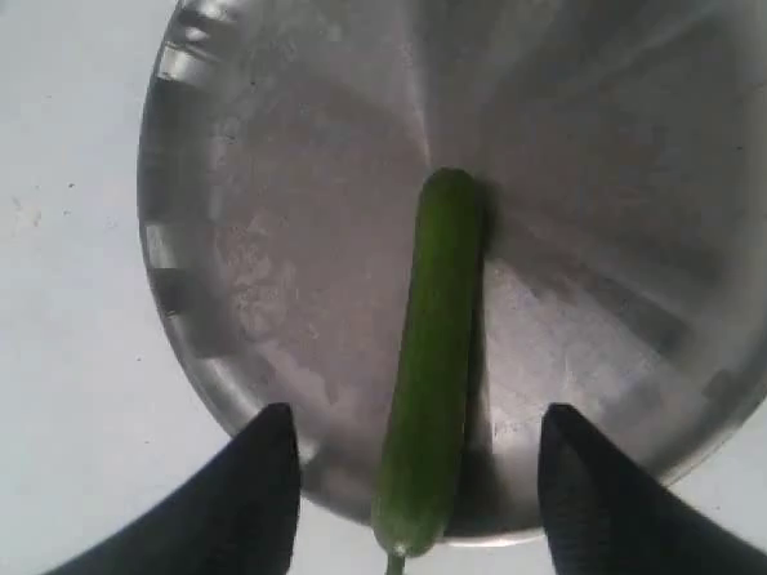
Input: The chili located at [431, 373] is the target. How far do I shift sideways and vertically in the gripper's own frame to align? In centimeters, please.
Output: Shift 0.5 centimeters right and 3.0 centimeters down.
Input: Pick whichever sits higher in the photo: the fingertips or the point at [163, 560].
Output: The fingertips are higher in the photo.
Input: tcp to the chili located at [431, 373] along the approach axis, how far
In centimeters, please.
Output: Roughly 8.3 centimeters ahead of the tips.
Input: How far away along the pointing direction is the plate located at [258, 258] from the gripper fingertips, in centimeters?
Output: 15.0 centimeters along the approach axis.
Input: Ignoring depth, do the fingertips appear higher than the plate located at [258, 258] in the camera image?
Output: No.
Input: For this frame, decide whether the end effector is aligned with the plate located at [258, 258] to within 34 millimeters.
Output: No
